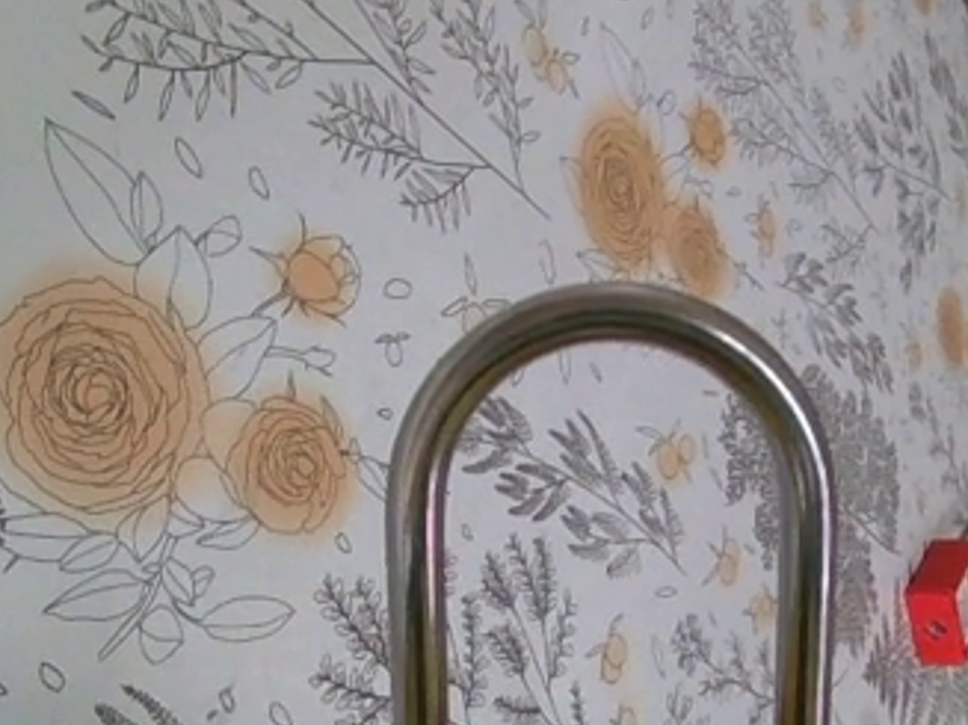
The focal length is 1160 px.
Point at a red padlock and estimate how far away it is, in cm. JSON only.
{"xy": [942, 599], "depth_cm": 48.9}
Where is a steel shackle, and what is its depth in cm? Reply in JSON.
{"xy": [563, 318], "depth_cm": 7.9}
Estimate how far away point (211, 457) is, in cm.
21.0
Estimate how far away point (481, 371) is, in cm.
7.9
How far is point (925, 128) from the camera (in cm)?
52.9
